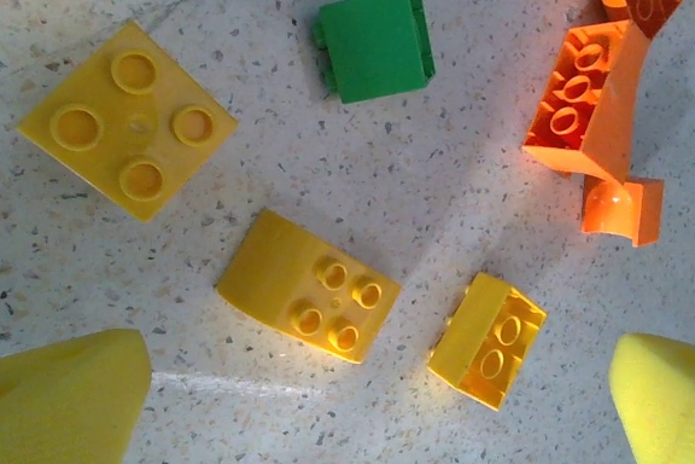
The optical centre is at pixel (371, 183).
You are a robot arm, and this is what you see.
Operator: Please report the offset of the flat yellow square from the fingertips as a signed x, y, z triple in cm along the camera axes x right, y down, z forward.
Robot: (-5.3, -4.7, 0.5)
